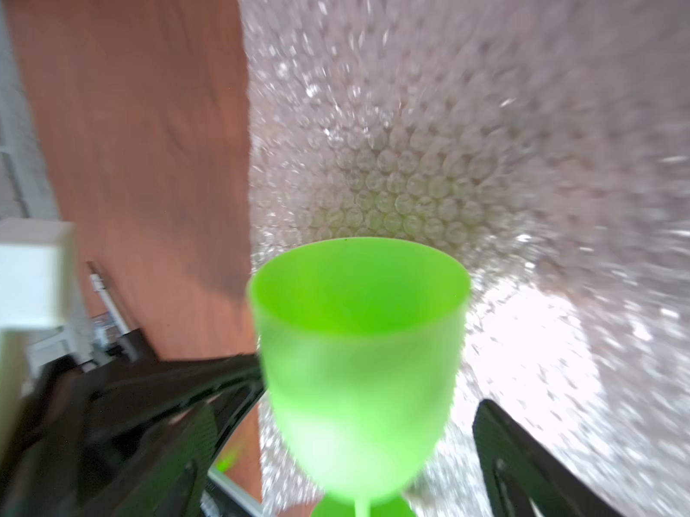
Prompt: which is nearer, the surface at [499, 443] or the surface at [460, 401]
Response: the surface at [499, 443]

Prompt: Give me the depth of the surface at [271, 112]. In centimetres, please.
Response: 15.9 centimetres

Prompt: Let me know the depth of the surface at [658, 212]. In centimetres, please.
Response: 9.7 centimetres

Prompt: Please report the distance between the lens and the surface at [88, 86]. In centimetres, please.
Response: 24.1 centimetres

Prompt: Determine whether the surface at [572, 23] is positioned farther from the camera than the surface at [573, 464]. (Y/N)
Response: N

